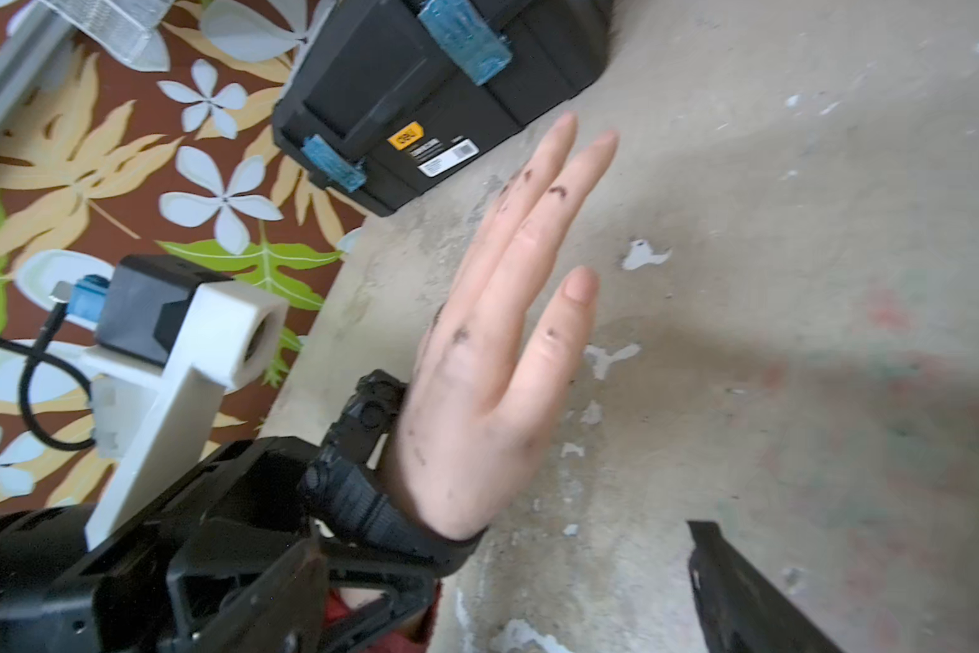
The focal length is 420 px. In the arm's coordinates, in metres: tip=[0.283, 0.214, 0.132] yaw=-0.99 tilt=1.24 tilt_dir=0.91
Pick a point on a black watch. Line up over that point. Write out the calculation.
Black watch: at (345, 496)
Going straight down, the gripper lands at: (718, 608)
Offset right in the image ≈ -0.075 m
Offset up in the image ≈ 0.026 m
Image right, in the arm's axes = (cos(yaw), sin(yaw)) = (cos(-0.99), sin(-0.99)) = (0.549, -0.836)
Image up, in the arm's axes = (-sin(yaw), cos(yaw)) = (0.836, 0.549)
Move = offset right · image right + offset up · image up = -0.075 · (0.549, -0.836) + 0.026 · (0.836, 0.549) = (-0.019, 0.077) m
Goal = tip + move = (0.283, 0.214) + (-0.019, 0.077) = (0.264, 0.291) m
Distance to move = √((-0.019)² + 0.077²) = 0.079 m
Lined up to begin with (within 0.02 m)? 0.079 ≥ 0.02, so no
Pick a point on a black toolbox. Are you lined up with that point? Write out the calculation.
Black toolbox: at (403, 117)
Going straight down, the gripper lands at: (718, 608)
Offset right in the image ≈ -0.171 m
Offset up in the image ≈ 0.414 m
Image right, in the arm's axes = (cos(yaw), sin(yaw)) = (cos(-0.99), sin(-0.99)) = (0.549, -0.836)
Image up, in the arm's axes = (-sin(yaw), cos(yaw)) = (0.836, 0.549)
Move = offset right · image right + offset up · image up = -0.171 · (0.549, -0.836) + 0.414 · (0.836, 0.549) = (0.252, 0.370) m
Goal = tip + move = (0.283, 0.214) + (0.252, 0.370) = (0.535, 0.584) m
Distance to move = √(0.252² + 0.370²) = 0.448 m
Lined up (within 0.02 m)? 0.448 ≥ 0.02, so no
